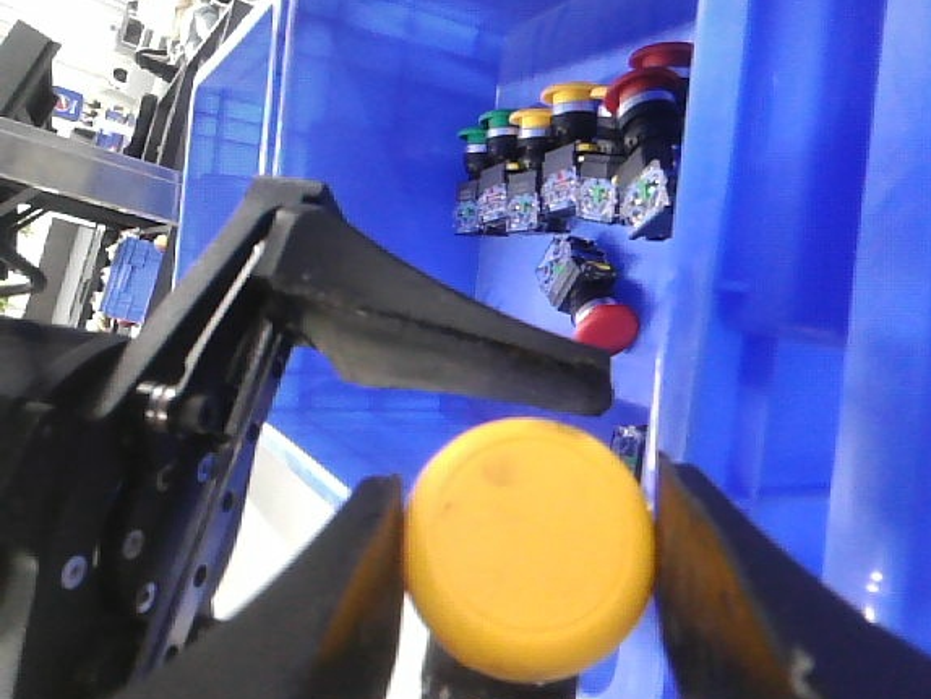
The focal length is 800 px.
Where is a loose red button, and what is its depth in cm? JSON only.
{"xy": [599, 320], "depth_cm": 43.7}
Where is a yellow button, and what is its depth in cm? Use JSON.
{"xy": [531, 547], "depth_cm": 11.2}
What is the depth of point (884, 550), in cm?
13.7
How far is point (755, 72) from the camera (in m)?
0.186
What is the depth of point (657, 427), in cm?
19.1
